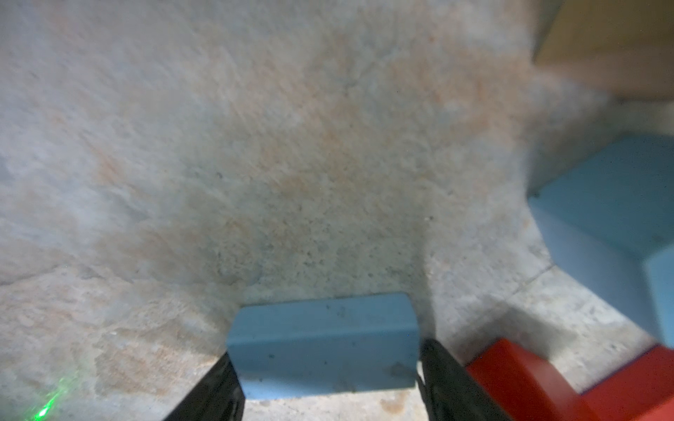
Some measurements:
What left/right and up/down correction puts the blue block near [317, 347] dead ahead of the jaws?

0.5 cm left; 2.0 cm up

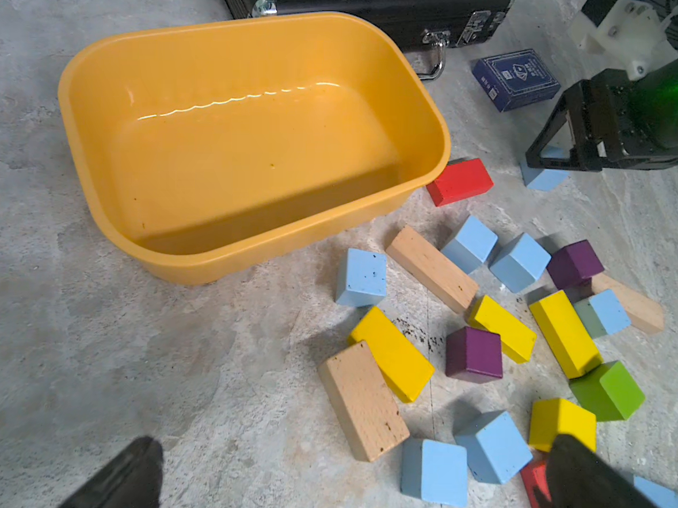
What left/right and up/down correction puts the yellow tub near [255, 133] dead ahead of the jaws?

8.2 cm left; 0.7 cm up

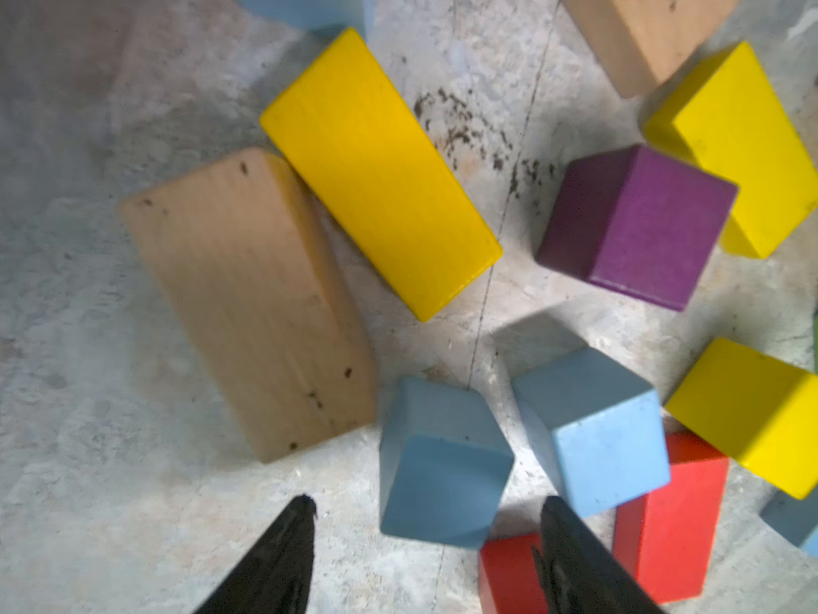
What left/right and up/down correction puts the blue block near [444, 453] dead ahead of the jaws?

0.4 cm right; 1.9 cm up

